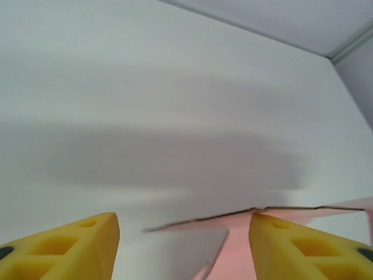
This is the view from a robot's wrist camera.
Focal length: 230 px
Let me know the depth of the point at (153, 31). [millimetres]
406 millimeters
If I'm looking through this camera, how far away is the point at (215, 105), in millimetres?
390 millimeters
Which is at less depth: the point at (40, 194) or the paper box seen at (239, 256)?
The point at (40, 194)
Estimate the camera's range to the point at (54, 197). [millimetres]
221 millimeters
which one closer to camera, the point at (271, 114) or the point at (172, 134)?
The point at (172, 134)
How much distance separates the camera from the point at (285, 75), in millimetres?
558 millimeters
